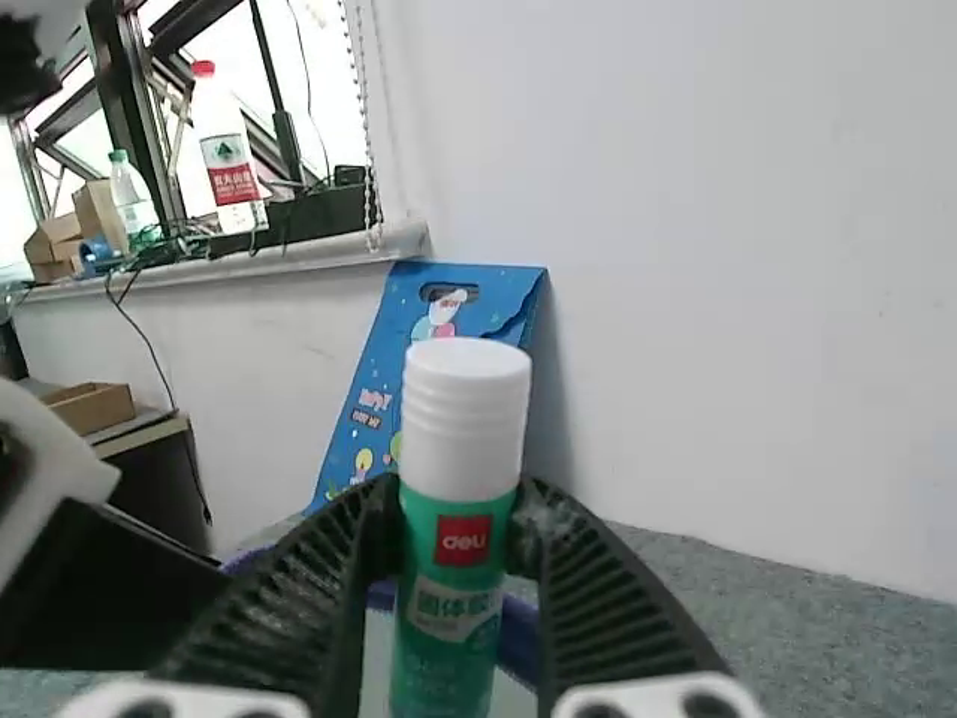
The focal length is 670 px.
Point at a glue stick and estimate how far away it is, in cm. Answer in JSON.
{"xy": [464, 385], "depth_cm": 10.8}
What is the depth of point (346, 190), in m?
0.676
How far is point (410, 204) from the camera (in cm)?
62.2
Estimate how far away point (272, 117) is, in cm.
86.7
